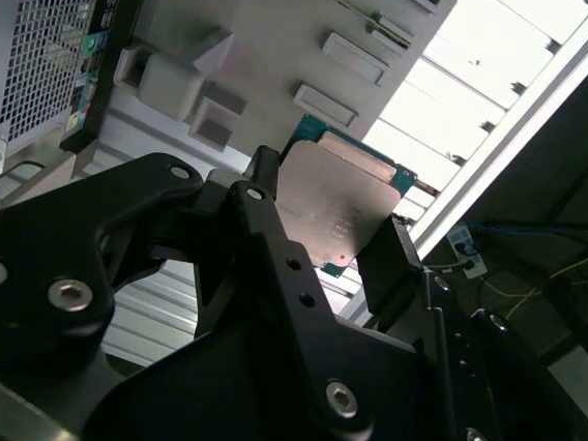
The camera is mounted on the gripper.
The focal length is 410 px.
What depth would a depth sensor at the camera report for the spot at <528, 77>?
Approximately 35.1 cm.
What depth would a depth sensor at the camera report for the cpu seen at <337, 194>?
Approximately 14.1 cm.
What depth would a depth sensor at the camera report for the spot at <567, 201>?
Approximately 130.2 cm.
